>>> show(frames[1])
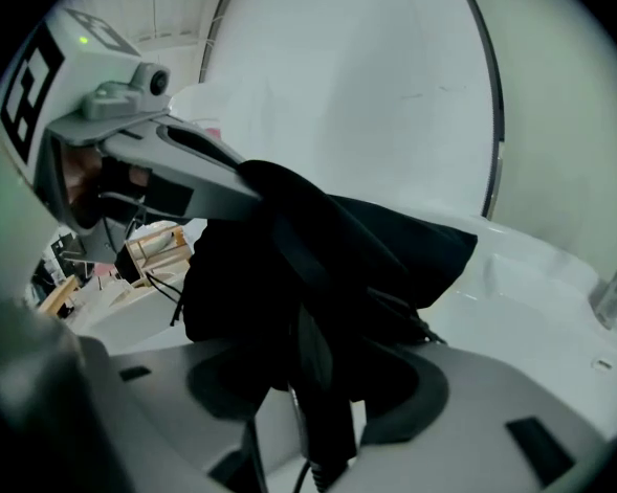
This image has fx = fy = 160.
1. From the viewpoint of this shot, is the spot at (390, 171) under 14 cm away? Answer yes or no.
no
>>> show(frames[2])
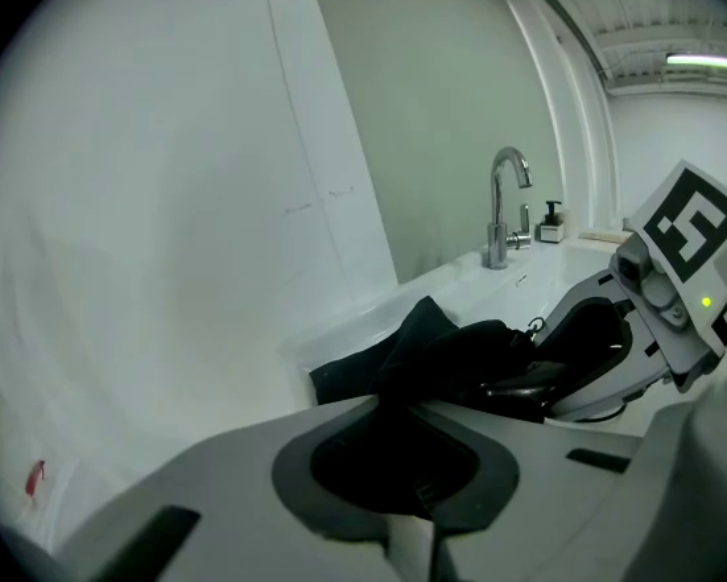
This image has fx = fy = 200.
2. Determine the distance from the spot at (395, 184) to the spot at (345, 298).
about 33.5 cm
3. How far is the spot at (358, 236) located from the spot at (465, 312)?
about 22.3 cm
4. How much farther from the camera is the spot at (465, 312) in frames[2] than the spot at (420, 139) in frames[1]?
12.0 cm
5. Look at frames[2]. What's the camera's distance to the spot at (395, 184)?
about 47.2 cm
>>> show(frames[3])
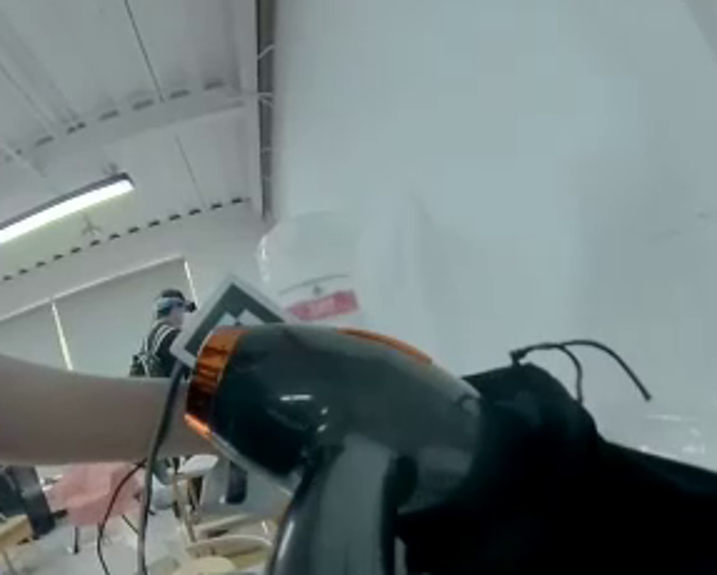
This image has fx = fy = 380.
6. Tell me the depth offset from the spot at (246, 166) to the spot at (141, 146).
about -84.2 cm
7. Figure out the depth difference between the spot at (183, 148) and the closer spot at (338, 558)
about 271.9 cm
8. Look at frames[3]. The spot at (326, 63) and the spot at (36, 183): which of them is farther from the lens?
the spot at (36, 183)
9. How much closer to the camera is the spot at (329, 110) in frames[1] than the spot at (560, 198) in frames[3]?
19.7 cm
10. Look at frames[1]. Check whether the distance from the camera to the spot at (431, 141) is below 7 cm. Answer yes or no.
no
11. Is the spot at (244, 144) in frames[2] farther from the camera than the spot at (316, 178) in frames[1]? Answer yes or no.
no
